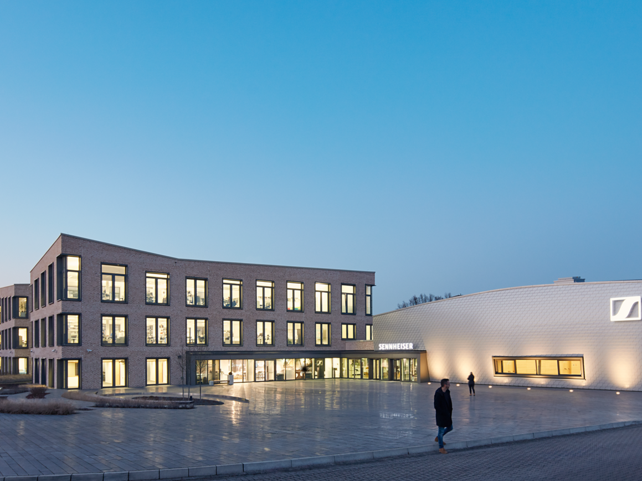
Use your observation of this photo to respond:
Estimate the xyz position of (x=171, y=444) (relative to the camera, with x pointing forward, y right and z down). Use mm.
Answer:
(15247, -3888, 5353)

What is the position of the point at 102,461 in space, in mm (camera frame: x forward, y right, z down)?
(12684, -4696, 4798)

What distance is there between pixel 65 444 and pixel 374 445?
7996mm

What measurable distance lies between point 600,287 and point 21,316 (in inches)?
2373

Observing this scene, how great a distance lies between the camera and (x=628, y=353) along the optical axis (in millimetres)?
40603

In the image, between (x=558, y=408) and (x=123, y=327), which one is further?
(x=123, y=327)

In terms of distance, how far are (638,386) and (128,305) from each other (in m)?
38.9

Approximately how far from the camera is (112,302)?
46.2 m

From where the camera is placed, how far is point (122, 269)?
4717cm

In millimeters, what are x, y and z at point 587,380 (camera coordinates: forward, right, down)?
(42215, 20103, 10610)

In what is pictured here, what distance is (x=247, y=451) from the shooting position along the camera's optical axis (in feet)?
45.7

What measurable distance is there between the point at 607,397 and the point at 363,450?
26.6 meters

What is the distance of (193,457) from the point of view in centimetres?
1319

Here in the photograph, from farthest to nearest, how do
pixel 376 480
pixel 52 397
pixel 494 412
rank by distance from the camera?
pixel 52 397
pixel 494 412
pixel 376 480

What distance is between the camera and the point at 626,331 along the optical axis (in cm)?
4083

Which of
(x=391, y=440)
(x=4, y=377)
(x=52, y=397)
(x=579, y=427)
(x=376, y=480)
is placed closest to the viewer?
(x=376, y=480)

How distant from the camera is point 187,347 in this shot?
50.0 metres

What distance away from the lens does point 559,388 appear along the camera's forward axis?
43450 millimetres

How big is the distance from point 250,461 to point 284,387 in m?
31.6

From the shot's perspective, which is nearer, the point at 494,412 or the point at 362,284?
the point at 494,412

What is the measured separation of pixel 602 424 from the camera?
1966cm

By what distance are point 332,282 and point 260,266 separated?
27.6ft
